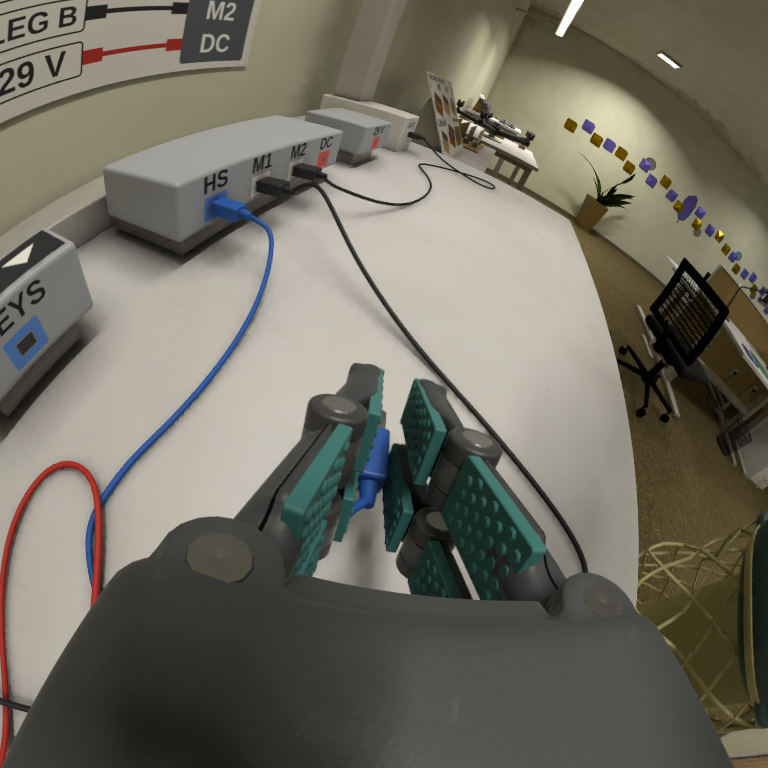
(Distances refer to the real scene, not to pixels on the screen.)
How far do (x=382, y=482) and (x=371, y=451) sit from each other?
14 mm

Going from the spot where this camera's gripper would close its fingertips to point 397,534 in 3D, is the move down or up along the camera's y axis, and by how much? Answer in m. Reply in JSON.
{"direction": "down", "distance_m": 0.025}

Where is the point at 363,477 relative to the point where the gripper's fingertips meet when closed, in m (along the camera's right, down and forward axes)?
(-0.008, 0.014, 0.009)

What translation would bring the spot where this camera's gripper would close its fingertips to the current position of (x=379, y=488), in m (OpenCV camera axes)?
(-0.001, 0.020, 0.015)

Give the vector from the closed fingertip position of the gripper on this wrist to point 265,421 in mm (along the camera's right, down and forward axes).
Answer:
(-68, -2, 62)

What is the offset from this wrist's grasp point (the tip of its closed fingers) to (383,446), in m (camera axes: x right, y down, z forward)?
(0.000, 0.003, 0.021)

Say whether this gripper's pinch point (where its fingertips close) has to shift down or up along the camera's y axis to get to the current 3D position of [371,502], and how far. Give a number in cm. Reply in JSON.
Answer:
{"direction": "down", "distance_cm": 2.3}

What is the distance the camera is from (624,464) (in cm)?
25.6

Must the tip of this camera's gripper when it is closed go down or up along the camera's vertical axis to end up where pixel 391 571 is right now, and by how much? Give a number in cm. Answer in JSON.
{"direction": "down", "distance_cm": 7.2}

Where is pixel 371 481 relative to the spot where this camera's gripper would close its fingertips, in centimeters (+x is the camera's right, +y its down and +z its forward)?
(-0.5, 1.6, 1.0)

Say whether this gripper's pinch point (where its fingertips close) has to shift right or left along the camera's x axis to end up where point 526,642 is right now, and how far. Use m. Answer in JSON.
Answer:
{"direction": "right", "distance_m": 0.017}

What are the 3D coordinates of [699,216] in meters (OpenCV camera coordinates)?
(4.722, -2.507, 3.144)

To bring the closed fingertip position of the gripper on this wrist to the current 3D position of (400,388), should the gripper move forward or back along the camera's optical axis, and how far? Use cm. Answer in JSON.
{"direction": "forward", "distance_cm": 10.5}

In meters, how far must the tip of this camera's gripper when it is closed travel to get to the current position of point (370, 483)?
0.02

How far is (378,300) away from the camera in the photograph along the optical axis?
11.10 inches

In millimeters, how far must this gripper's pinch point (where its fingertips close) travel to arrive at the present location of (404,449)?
15

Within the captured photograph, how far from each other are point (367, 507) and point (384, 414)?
0.05 m

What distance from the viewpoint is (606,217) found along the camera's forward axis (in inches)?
154.93

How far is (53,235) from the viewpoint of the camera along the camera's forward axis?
0.406 ft
